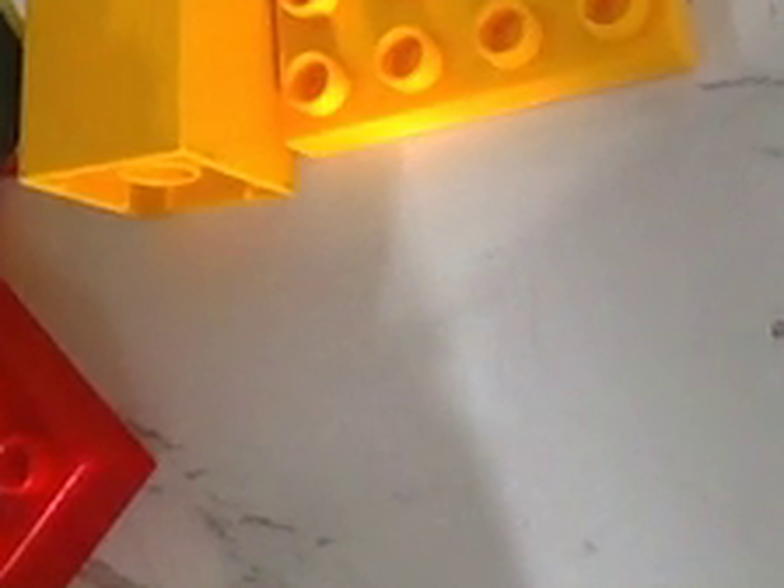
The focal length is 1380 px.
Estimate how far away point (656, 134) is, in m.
0.197
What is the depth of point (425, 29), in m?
0.208
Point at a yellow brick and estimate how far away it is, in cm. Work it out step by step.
Pixel: (152, 120)
Endpoints: (26, 77), (272, 43)
Size in the image = √((272 − 26)² + (77 − 43)²) = 248 px
True size ≈ 3.9 cm
Distance from the camera = focal length × true size ÷ size in the image = 1380 × 3.9 ÷ 248 = 21.7 cm
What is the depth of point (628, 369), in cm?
19.2
